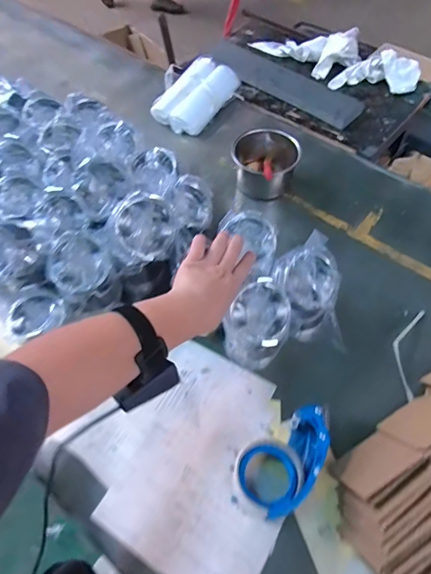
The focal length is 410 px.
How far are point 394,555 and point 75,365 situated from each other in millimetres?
393

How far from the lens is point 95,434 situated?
57.2cm

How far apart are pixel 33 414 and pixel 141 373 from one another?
12.2 cm

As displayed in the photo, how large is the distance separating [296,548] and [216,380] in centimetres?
23.4

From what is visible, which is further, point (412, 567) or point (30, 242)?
point (30, 242)

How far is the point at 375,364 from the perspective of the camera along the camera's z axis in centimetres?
62.2

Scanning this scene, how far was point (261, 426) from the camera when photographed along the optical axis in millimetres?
586

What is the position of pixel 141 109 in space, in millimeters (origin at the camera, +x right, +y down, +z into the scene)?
(-181, -439, 997)

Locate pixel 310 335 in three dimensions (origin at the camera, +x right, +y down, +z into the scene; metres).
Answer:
(0.152, 0.078, 0.653)

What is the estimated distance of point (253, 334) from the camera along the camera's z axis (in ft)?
1.896

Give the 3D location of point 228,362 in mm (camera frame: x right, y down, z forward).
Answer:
(21, 118, 636)

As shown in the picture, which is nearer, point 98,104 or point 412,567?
point 412,567

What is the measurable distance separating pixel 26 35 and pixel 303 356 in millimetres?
1241

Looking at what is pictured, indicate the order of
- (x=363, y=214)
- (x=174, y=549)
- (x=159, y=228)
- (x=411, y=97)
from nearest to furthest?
(x=174, y=549) < (x=159, y=228) < (x=363, y=214) < (x=411, y=97)

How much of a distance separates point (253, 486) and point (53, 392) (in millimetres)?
315

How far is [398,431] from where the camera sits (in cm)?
54.8

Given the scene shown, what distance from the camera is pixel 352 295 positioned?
2.336 ft

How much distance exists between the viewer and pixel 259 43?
112.5 centimetres

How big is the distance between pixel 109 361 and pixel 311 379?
0.351m

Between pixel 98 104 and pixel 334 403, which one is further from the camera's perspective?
pixel 98 104

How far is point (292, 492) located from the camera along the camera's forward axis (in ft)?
1.650

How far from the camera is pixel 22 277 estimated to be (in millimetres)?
626

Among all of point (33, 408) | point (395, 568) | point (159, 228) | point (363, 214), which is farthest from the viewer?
point (363, 214)
